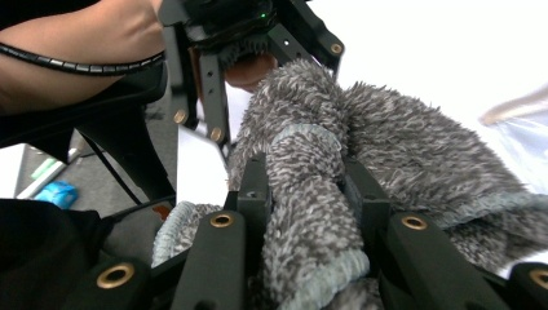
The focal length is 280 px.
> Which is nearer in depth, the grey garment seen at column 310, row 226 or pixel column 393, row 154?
The grey garment seen at column 310, row 226
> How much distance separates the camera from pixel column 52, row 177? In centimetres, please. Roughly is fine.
120 centimetres
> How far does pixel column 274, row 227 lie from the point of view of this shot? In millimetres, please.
74 millimetres
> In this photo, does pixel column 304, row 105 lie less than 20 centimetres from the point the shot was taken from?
Yes
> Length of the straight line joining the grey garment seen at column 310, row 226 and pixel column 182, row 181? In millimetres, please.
249 millimetres
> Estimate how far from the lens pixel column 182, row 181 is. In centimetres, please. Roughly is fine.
29 centimetres
